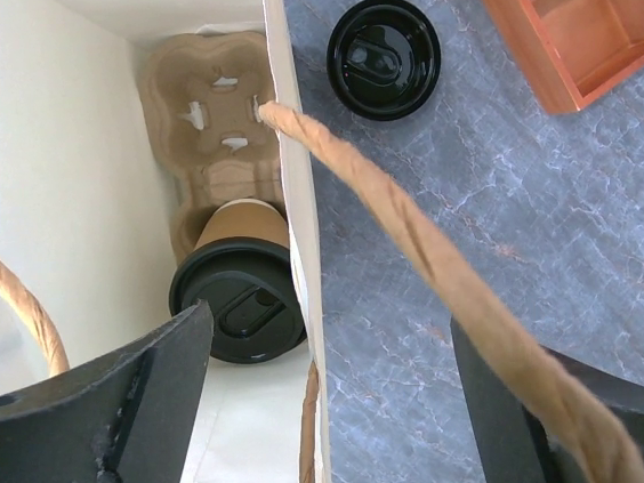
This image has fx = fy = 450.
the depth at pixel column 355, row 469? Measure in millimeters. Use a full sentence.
Pixel column 355, row 469 has a depth from the camera of 443 mm.
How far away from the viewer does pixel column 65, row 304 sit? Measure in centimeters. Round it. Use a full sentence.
Pixel column 65, row 304 appears at a camera distance of 21 cm.
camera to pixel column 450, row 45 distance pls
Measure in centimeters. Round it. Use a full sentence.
Seen from the camera, pixel column 450, row 45 lies at a depth of 36 cm.
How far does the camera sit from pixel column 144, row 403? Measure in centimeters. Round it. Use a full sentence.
In this image, the depth of pixel column 144, row 403 is roughly 10 cm.
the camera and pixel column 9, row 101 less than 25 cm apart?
Yes
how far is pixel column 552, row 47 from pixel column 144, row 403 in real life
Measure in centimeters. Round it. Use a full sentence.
Going straight from pixel column 144, row 403 to pixel column 552, row 47 covers 35 cm.
